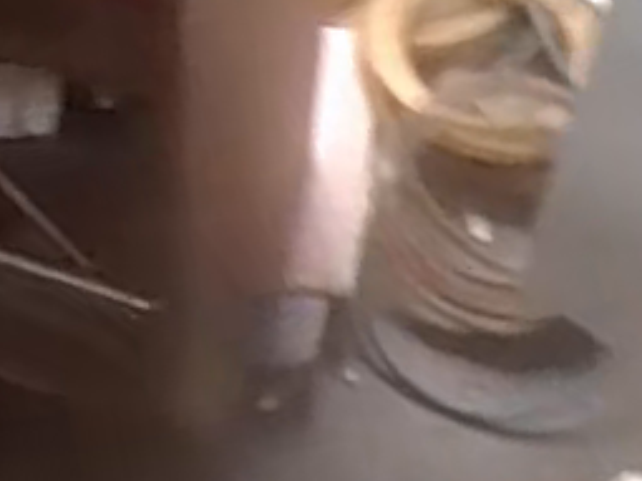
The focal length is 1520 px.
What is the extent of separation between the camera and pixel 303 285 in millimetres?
1428

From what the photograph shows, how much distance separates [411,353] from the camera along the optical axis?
1.435m

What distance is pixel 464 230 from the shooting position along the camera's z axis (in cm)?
151.7

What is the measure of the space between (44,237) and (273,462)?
0.959 feet

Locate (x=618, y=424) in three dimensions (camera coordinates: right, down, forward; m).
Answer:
(0.258, 0.161, 1.379)

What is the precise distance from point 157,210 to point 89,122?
109 mm

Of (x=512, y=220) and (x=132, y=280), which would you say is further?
(x=512, y=220)

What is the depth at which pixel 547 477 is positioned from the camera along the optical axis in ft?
4.501

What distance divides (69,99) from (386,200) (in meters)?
0.329

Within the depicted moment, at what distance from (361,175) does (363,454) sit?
284 mm

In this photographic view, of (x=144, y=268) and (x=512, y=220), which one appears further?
(x=512, y=220)

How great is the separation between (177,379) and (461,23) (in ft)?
1.707

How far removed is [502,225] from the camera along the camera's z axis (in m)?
1.536

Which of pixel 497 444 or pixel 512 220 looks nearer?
pixel 497 444

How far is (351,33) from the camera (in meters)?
1.598

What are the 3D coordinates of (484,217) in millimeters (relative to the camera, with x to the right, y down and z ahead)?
(160, -22, 1533)

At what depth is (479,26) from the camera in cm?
163.9

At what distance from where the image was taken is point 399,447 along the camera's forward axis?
138.7cm

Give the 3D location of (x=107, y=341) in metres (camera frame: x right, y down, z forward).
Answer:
(-0.194, 0.092, 1.373)

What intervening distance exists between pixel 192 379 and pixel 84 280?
134 mm

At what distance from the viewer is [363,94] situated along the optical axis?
60.50 inches
